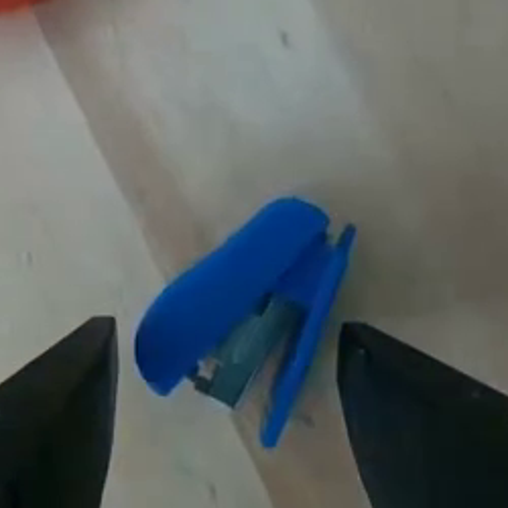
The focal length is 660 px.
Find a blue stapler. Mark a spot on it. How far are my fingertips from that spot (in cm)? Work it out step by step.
Where the fingertips would meet: pixel (229, 348), depth: about 11.0 cm
Blue stapler: pixel (246, 305), depth: about 10.9 cm
Forward = object depth - fingertip depth = 10.9 - 11.0 = -0.1 cm
Right of the fingertips: about 0.3 cm
Down from the fingertips: about -0.7 cm
Straight-line distance = sqrt(forward^2 + right^2 + down^2) = sqrt((-0.1)^2 + 0.3^2 + (-0.7)^2) = 0.8 cm
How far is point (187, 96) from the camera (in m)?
0.121
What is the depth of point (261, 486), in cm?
12.1
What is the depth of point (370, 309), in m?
0.117
